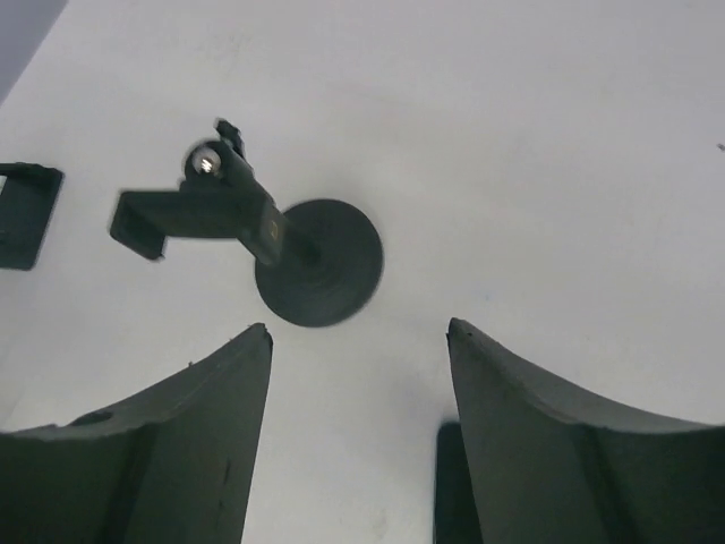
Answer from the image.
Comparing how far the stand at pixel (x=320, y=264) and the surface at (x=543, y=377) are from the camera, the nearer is the surface at (x=543, y=377).
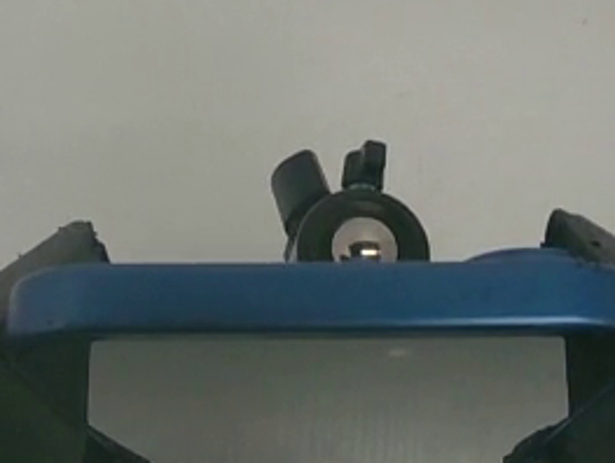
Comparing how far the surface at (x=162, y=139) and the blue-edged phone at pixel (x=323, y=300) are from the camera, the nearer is the blue-edged phone at pixel (x=323, y=300).
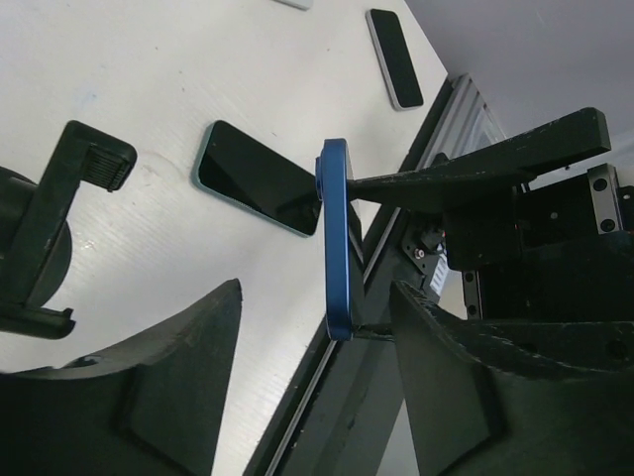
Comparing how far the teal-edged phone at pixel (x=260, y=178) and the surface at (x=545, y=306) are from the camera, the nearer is the surface at (x=545, y=306).
